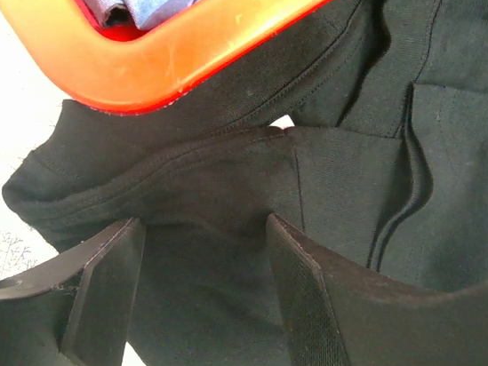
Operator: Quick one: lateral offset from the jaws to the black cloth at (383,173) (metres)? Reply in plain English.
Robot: Lining my fingers up with the black cloth at (383,173) takes a sideways move of 0.082 m right.
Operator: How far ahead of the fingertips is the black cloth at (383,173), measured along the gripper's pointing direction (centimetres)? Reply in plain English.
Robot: Only counting the approach direction, the black cloth at (383,173) is forward of the fingertip plane by 2.1 cm.
